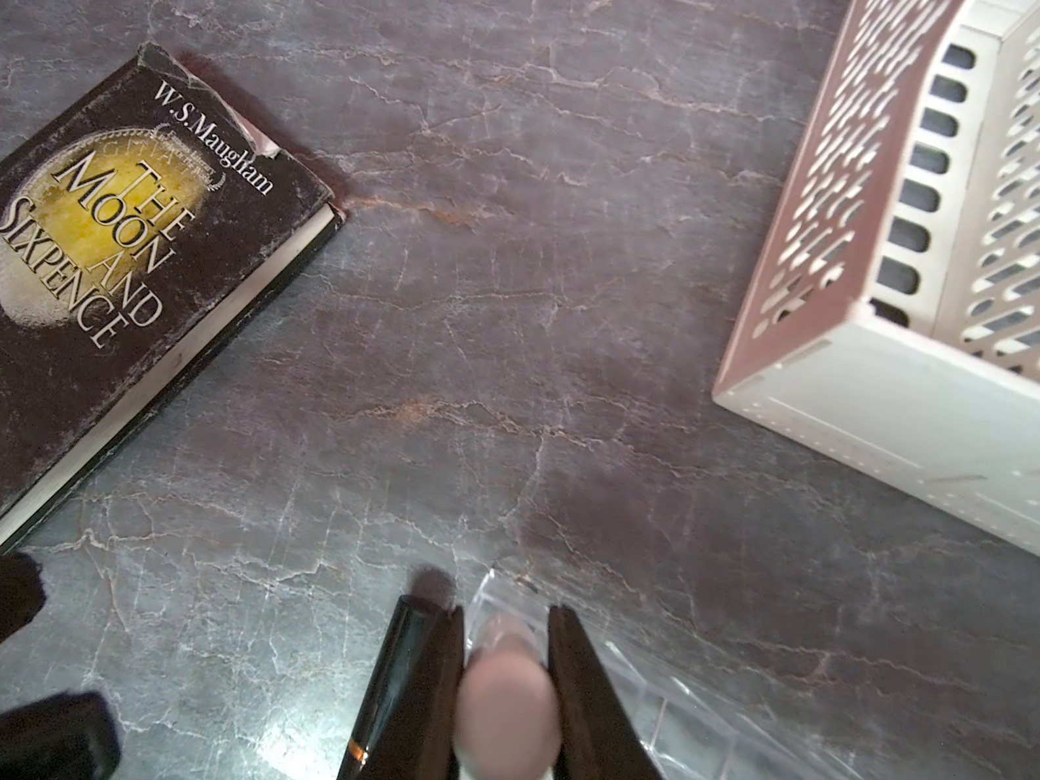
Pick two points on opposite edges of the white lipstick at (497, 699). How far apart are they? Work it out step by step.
Actual size ≈ 1.6 cm
Edges: (457, 699), (557, 699)
Apparent size = 557 - 457 = 100 px
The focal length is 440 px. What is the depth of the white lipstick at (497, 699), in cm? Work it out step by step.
Distance from the camera = focal length · actual size / apparent size = 440 · 1.6 / 100 = 7.0 cm
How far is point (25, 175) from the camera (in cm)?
22.1
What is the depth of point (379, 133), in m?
0.247
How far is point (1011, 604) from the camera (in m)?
0.181
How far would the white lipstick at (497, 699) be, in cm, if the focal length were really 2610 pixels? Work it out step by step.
Distance from the camera = focal length · actual size / apparent size = 2610 · 1.6 / 100 = 41.8 cm
